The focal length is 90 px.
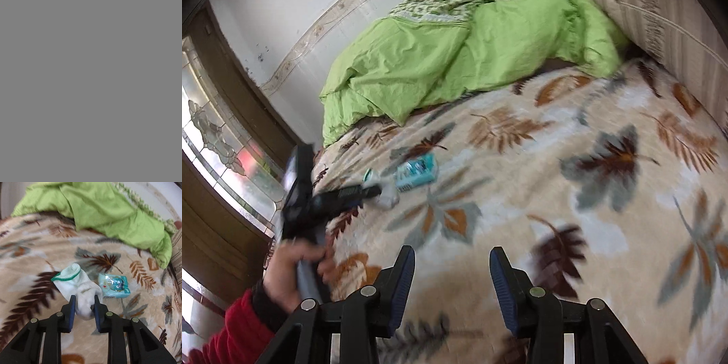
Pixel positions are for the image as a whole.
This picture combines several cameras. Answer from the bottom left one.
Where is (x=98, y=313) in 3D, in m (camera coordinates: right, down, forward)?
(0.009, 0.041, 0.081)

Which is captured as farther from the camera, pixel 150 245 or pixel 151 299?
pixel 150 245

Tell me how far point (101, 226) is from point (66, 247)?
0.703 ft

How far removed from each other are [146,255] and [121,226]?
21.9cm

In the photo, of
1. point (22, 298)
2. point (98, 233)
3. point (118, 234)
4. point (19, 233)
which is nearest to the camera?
point (22, 298)

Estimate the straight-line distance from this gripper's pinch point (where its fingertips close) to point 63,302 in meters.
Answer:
0.045

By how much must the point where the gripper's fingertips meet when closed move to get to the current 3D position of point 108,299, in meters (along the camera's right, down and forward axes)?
(0.049, 0.020, 0.051)

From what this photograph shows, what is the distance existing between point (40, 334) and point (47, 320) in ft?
0.053

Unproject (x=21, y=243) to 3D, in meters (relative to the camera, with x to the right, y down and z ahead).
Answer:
(-0.206, -0.092, 0.186)

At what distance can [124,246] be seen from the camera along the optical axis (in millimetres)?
375

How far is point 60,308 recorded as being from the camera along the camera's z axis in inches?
5.37

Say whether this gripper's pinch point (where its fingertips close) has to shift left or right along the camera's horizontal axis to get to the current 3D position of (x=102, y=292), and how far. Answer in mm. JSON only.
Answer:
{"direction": "right", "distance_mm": 34}

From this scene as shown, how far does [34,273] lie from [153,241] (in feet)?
1.906

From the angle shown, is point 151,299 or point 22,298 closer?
point 22,298

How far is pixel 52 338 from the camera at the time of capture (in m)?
0.044

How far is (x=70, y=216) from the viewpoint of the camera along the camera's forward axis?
28.1 cm

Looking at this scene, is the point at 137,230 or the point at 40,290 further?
the point at 137,230

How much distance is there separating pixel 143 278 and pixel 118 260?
0.391ft

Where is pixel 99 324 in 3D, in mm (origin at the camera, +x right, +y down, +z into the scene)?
(8, 47, 69)

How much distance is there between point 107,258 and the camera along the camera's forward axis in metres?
0.263

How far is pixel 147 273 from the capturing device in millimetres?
304

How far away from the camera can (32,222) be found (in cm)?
26.3

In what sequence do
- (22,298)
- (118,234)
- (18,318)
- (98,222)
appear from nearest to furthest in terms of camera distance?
(18,318) → (22,298) → (98,222) → (118,234)

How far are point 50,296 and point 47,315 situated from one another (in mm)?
38

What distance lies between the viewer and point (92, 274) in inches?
8.11

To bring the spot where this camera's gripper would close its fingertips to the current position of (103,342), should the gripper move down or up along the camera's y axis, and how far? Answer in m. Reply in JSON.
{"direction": "down", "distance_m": 0.089}

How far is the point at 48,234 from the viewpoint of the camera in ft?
0.810
